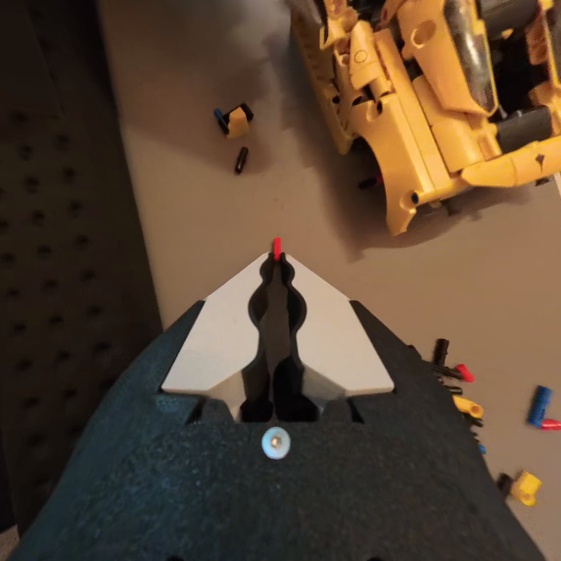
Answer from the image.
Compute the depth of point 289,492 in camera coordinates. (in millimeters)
43 mm
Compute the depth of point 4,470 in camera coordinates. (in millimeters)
139 mm
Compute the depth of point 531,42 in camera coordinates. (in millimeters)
102 mm
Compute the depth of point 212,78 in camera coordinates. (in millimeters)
165 mm
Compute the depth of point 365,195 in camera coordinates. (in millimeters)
157 mm
